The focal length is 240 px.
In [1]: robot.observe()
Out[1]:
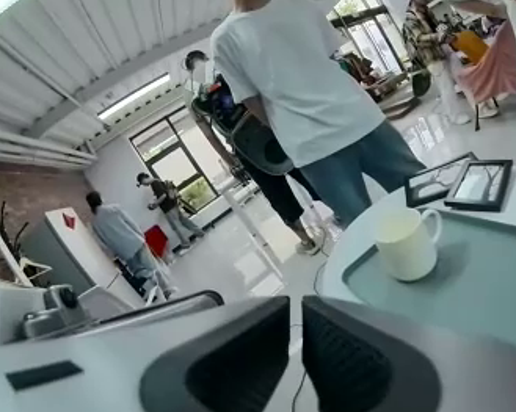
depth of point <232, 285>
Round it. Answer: Looks like 89 inches.
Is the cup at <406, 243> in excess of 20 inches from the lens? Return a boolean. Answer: false
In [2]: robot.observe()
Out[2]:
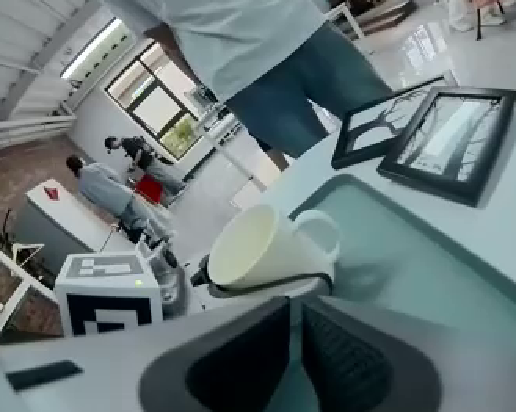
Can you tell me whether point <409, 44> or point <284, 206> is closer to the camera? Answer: Point <284, 206> sits closer.
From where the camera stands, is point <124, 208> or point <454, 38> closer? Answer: It's point <454, 38>.
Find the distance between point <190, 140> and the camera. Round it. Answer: Maybe 170 inches.
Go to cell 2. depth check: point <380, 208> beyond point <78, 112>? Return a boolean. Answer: false
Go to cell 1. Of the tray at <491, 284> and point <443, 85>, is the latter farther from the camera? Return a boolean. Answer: true
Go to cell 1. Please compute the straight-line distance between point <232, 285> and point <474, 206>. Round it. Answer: Around 85 inches.
